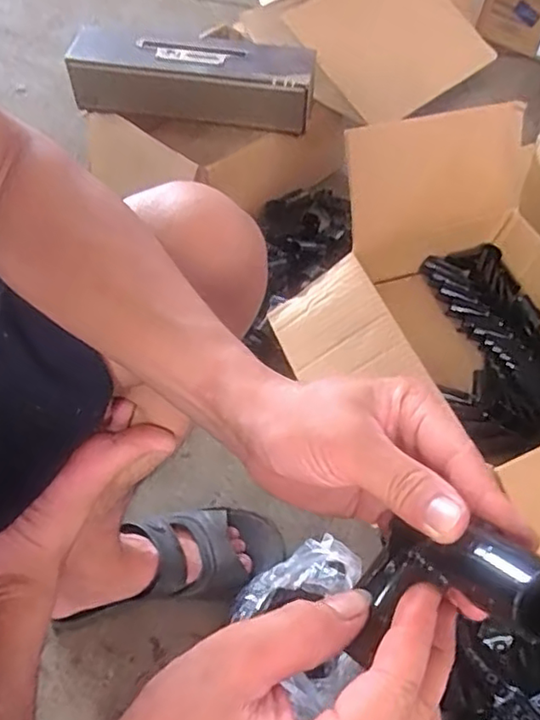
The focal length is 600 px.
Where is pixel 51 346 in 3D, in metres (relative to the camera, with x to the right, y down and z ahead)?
(-0.162, -0.009, 0.448)

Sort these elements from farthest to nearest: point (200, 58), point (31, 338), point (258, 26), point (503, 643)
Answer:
point (258, 26)
point (200, 58)
point (503, 643)
point (31, 338)

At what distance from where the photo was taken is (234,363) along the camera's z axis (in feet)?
1.103

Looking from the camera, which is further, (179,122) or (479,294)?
(179,122)

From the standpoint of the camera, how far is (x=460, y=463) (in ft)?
0.903

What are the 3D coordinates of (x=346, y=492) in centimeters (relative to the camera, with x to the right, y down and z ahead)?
(4.2, 7.2, 32.4)

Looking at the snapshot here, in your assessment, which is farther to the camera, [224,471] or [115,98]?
[115,98]

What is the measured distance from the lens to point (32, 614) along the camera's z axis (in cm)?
47.3

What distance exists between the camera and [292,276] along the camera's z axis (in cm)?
90.7

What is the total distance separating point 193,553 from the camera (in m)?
0.686

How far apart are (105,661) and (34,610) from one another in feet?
0.782

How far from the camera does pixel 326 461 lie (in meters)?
0.283

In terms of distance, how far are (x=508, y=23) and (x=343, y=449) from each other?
4.698 feet

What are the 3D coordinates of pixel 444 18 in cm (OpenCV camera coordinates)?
(31.3, -61.1, 112.8)

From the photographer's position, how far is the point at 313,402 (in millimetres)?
296

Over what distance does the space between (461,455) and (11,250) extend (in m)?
0.290

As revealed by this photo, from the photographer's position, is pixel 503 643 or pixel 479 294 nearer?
pixel 503 643

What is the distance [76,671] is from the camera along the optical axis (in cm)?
65.9

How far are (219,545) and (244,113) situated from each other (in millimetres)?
693

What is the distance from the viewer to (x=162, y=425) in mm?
516

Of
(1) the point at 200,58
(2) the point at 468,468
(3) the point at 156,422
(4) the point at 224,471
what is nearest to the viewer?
(2) the point at 468,468

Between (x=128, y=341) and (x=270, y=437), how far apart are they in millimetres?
118
